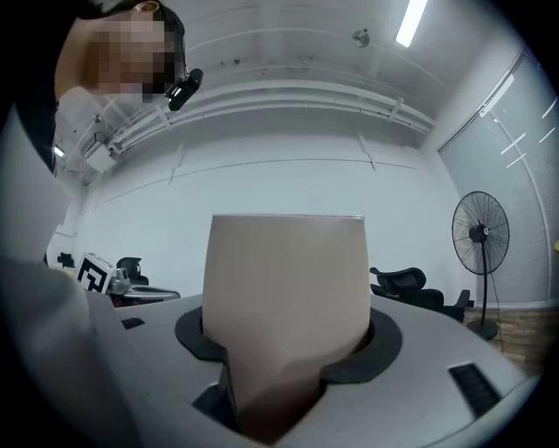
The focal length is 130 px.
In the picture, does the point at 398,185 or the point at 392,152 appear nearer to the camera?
the point at 398,185

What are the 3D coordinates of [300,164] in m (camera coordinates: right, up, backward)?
(0.179, 0.628, -1.337)

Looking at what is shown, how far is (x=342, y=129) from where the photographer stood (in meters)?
1.58

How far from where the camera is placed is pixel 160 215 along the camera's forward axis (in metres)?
1.17

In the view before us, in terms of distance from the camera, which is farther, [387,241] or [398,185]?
[398,185]

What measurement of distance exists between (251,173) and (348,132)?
1.51 m

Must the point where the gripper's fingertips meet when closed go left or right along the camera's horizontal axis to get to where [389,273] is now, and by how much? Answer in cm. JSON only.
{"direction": "right", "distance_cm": 61.0}

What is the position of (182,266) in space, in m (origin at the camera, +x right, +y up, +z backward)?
(-0.947, -0.409, -1.027)

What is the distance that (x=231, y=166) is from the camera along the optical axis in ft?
4.35

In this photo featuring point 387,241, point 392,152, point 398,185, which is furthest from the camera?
point 392,152

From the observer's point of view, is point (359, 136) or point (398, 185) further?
point (359, 136)

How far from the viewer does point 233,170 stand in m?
1.31

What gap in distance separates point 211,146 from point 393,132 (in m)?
2.94

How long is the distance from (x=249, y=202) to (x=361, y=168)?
51.45 inches

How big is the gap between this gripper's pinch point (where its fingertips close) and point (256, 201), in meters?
1.16

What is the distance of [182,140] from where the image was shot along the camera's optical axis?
149.7cm

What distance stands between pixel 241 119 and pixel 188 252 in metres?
1.90

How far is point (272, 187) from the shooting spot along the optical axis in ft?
4.11

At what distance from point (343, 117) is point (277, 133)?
117.1cm

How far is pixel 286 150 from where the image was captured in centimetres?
142.0

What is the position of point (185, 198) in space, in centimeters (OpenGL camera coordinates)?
(-105.6, 26.7, -122.7)

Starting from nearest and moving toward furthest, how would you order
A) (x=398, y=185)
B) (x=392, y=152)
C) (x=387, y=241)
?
(x=387, y=241) < (x=398, y=185) < (x=392, y=152)

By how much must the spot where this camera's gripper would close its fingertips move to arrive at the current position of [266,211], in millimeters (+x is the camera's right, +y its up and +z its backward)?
(-141, 157, -1077)

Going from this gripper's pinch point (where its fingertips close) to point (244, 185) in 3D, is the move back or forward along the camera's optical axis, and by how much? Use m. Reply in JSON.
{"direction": "forward", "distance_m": 1.155}

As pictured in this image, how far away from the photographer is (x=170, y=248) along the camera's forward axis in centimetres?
107.2

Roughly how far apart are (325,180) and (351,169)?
1.264 ft

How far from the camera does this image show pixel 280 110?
1662 mm
